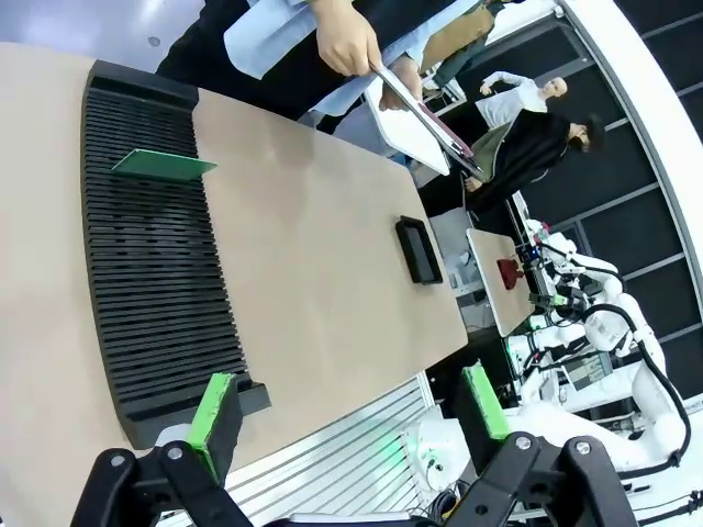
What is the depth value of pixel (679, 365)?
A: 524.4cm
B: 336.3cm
B

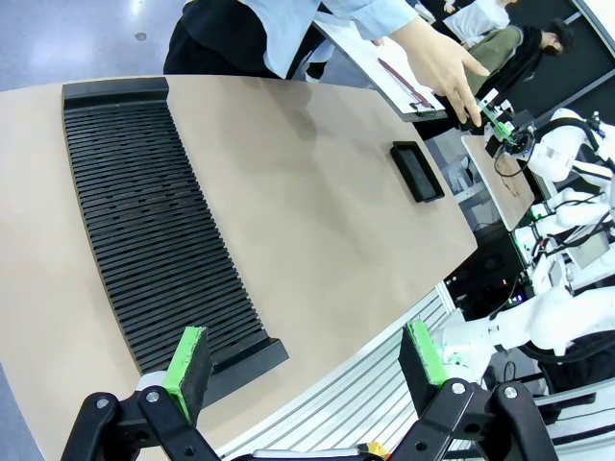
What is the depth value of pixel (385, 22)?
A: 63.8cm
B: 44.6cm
B

